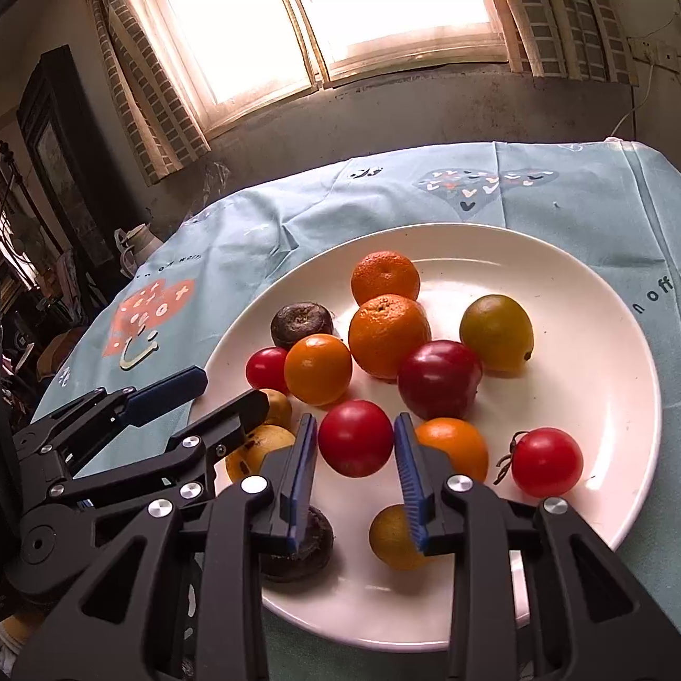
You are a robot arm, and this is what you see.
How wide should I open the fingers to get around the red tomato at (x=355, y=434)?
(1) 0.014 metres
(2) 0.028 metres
(2) 0.028 metres
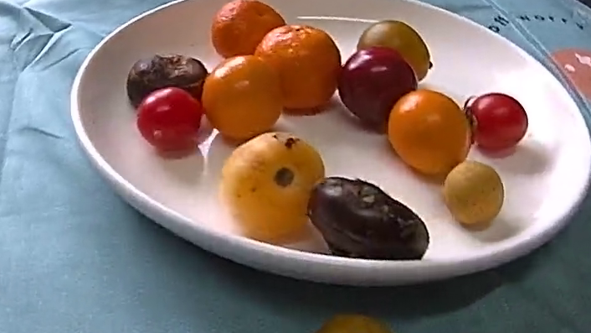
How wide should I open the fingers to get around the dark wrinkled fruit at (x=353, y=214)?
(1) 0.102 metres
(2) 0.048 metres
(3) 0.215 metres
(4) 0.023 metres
(4) 0.023 metres
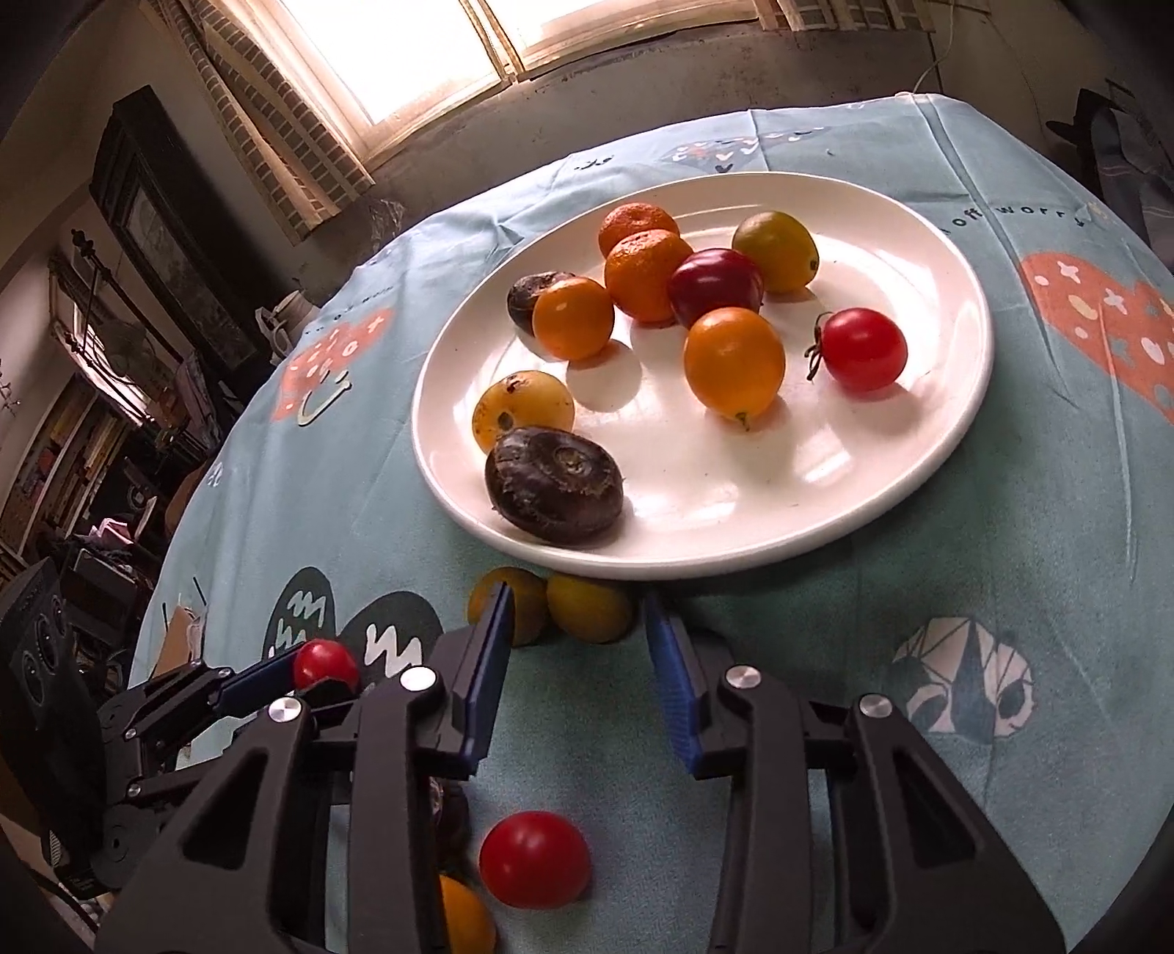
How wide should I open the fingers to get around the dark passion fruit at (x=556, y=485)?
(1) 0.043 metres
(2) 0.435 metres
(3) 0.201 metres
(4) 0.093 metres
(1) 0.043 metres
